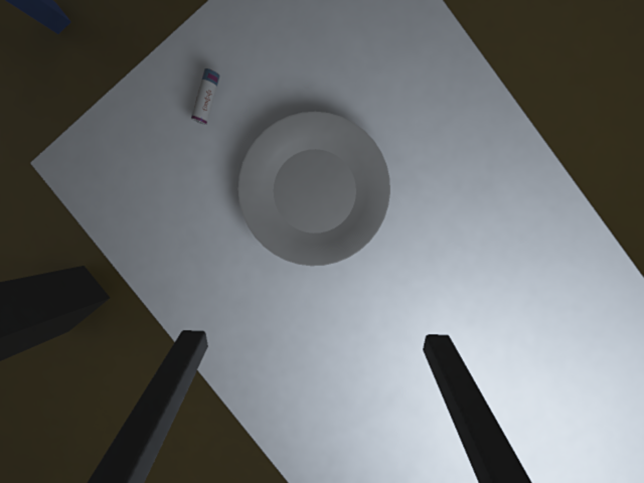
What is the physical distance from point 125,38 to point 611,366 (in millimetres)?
1924

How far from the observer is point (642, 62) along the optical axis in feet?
3.985

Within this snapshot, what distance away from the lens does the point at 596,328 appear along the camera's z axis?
0.423 m

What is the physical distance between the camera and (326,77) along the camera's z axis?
1.354 ft

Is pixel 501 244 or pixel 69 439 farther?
pixel 69 439

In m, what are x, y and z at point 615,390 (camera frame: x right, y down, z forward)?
(0.427, 0.218, 0.429)

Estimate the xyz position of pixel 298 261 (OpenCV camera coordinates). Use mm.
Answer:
(-33, 28, 414)

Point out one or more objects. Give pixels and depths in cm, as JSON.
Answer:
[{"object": "battery", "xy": [205, 96], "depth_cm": 40.5}, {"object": "plate", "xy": [314, 188], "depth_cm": 42.3}]

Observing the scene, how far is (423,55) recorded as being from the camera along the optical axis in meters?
0.403

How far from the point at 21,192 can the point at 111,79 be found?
2.300ft

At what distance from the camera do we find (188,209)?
1.446ft

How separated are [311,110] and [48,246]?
1676 millimetres

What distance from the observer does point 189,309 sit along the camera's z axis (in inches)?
17.90

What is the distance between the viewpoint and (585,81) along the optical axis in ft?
4.045

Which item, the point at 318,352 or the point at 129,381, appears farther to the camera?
the point at 129,381

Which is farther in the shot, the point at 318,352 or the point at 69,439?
the point at 69,439

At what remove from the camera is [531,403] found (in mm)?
438

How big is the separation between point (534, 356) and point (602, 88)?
1.428 metres
